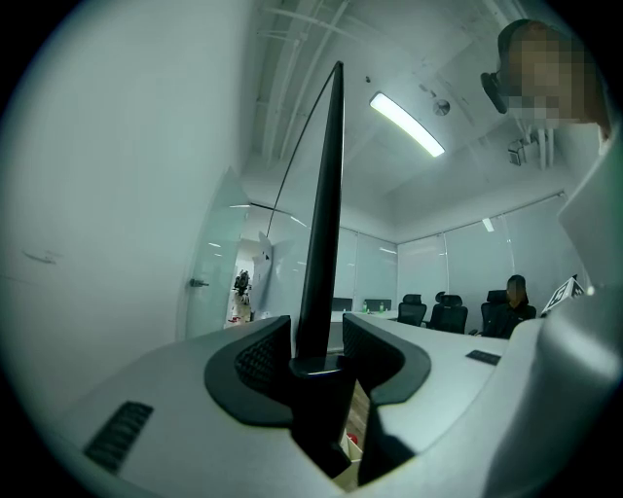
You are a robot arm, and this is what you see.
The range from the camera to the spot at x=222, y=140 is 113 centimeters.
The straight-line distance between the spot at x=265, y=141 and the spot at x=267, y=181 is 68 centimeters.
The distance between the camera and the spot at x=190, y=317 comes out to 105 centimeters.
